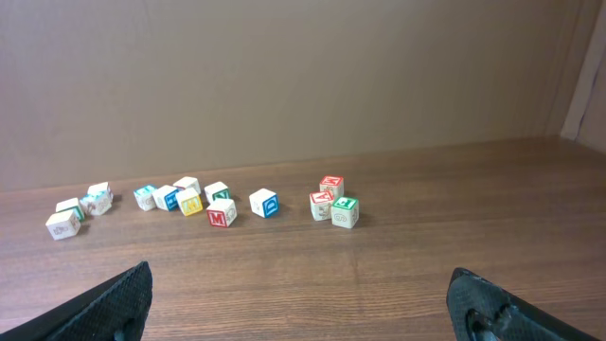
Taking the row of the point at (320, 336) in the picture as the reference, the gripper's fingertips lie above it.
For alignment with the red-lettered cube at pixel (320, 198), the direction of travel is right.
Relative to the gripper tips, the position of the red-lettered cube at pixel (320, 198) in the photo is higher.
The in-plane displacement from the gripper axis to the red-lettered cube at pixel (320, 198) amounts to 0.027 metres to the right and 0.151 metres down.
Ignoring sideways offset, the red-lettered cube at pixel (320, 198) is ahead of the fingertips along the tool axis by 0.316 metres.
